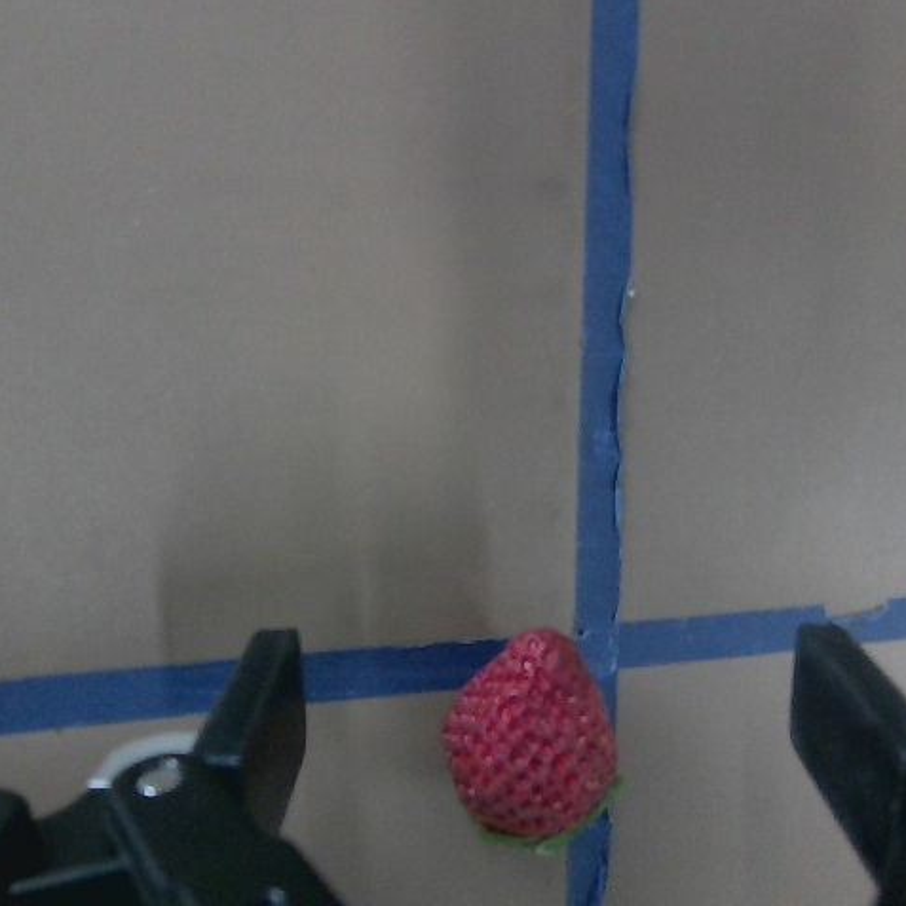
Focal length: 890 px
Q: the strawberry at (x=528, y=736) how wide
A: 1.1 in, roughly.
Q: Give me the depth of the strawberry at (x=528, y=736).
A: It's about 5.8 in away.
